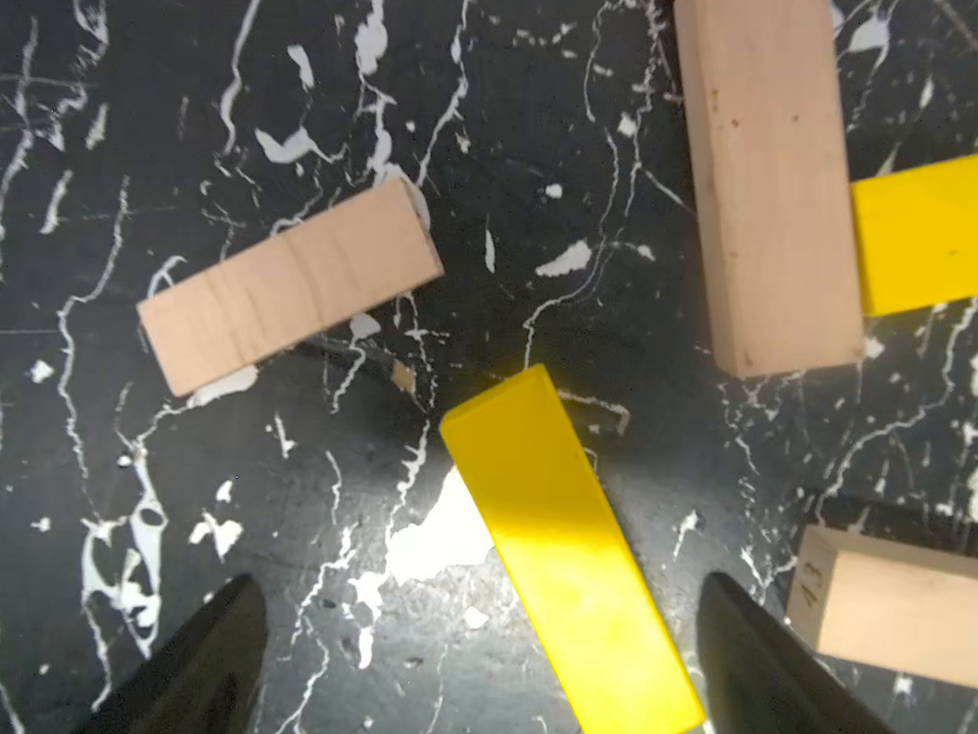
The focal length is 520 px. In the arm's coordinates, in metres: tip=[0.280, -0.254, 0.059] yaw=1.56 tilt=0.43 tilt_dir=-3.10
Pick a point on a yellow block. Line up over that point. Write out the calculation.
Yellow block: at (509, 432)
Going straight down, the gripper lands at: (485, 529)
Gap right in the image ≈ 0.006 m
Gap up in the image ≈ 0.021 m
Image right, in the arm's axes = (cos(yaw), sin(yaw)) = (cos(1.56), sin(1.56)) = (0.011, 1.000)
Image up, in the arm's axes = (-sin(yaw), cos(yaw)) = (-1.000, 0.011)
Move = gap right × image right + gap up × image up = 0.006 × (0.011, 1.000) + 0.021 × (-1.000, 0.011) = (-0.021, 0.006) m
Target = tip + move = (0.280, -0.254) + (-0.021, 0.006) = (0.259, -0.248) m
Distance to move = √((-0.021)² + 0.006²) = 0.022 m
Lined up to begin with (within 0.02 m)? 0.022 ≥ 0.02, so no
